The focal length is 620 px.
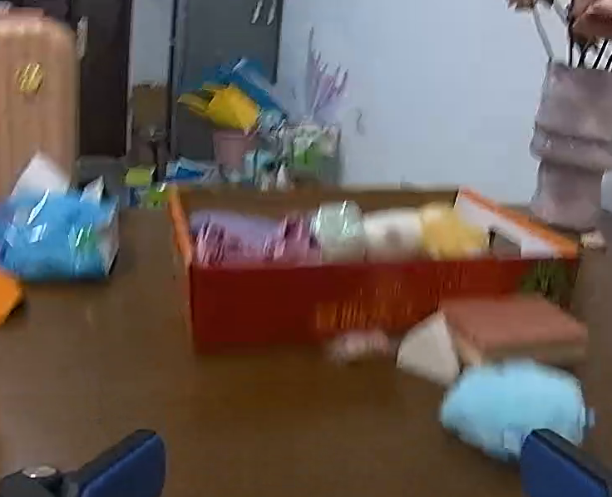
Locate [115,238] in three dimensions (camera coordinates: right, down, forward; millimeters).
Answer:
(-184, -11, 581)

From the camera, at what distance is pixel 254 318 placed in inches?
16.90

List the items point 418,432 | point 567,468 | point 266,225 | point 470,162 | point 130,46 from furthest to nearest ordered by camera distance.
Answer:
point 130,46
point 470,162
point 266,225
point 418,432
point 567,468

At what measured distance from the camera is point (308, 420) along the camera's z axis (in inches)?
14.26

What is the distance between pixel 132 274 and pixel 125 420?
9.23 inches

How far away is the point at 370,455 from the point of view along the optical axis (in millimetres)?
332

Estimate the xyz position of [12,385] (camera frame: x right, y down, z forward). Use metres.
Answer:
(-0.195, 0.087, 0.370)

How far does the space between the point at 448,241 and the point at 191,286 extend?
0.28m

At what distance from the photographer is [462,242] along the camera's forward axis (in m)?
0.59

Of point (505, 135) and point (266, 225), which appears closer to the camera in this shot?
point (266, 225)

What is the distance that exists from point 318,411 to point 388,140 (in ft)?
5.44

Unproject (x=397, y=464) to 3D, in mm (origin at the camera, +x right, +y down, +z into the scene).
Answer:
(50, 119, 327)

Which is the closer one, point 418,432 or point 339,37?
point 418,432

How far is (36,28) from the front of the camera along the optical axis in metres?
0.57

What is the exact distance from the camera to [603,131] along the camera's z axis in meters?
0.78

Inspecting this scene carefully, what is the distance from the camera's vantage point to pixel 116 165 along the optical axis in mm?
4443

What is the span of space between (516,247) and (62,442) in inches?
17.44

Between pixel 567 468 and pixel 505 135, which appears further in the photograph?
pixel 505 135

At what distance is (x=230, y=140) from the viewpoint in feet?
9.43

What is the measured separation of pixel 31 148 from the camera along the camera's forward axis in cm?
60.0

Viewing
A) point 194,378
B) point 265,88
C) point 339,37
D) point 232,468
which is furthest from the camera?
point 265,88

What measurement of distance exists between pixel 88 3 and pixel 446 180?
3.75 meters

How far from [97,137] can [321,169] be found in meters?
2.90
